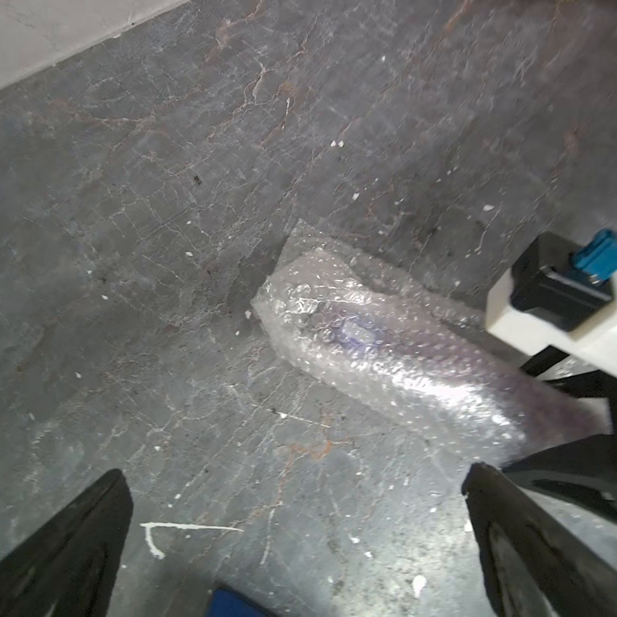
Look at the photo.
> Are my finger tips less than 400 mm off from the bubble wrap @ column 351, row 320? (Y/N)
Y
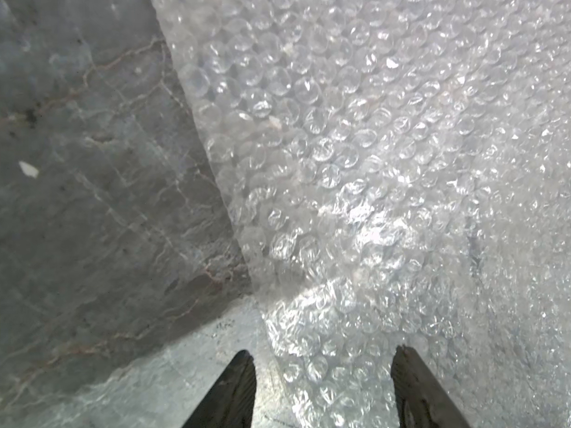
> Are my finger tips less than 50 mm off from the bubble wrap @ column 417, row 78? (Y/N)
N
